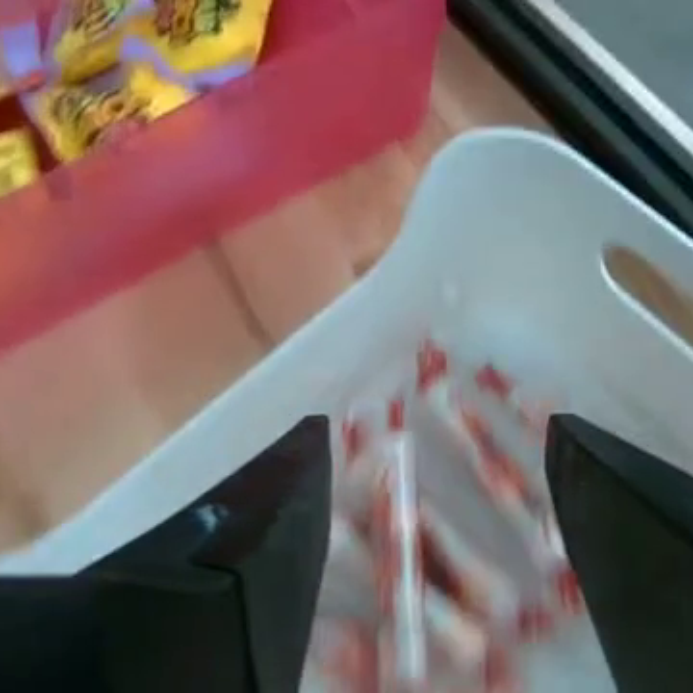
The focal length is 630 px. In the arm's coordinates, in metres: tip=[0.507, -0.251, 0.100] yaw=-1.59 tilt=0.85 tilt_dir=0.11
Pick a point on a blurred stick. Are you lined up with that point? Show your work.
Blurred stick: at (403, 530)
Spot straight below the gripper: (472, 537)
Offset right in the picture ≈ -0.020 m
Offset up in the picture ≈ 0.003 m
Picture right, in the arm's axes = (cos(yaw), sin(yaw)) = (cos(-1.59), sin(-1.59)) = (-0.019, -1.000)
Picture up, in the arm's axes = (-sin(yaw), cos(yaw)) = (1.000, -0.019)
Move = offset right × picture right + offset up × picture up = -0.020 × (-0.019, -1.000) + 0.003 × (1.000, -0.019) = (0.003, 0.020) m
New position = tip + move = (0.507, -0.251) + (0.003, 0.020) = (0.510, -0.231) m
Distance to move = √(0.003² + 0.020²) = 0.02022 m
Lined up (within 0.02 m)? 0.02022 ≥ 0.02, so no
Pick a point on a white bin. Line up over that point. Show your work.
White bin: at (593, 366)
Spot straight below the gripper: (472, 537)
Offset right in the picture ≈ 0.039 m
Offset up in the picture ≈ 0.049 m
Picture right, in the arm's axes = (cos(yaw), sin(yaw)) = (cos(-1.59), sin(-1.59)) = (-0.019, -1.000)
Picture up, in the arm's axes = (-sin(yaw), cos(yaw)) = (1.000, -0.019)
Move = offset right × picture right + offset up × picture up = 0.039 × (-0.019, -1.000) + 0.049 × (1.000, -0.019) = (0.048, -0.040) m
New position = tip + move = (0.507, -0.251) + (0.048, -0.040) = (0.555, -0.291) m
Distance to move = √(0.048² + (-0.040)²) = 0.062 m
Lined up before the move (within 0.02 m)? 0.062 ≥ 0.02, so no
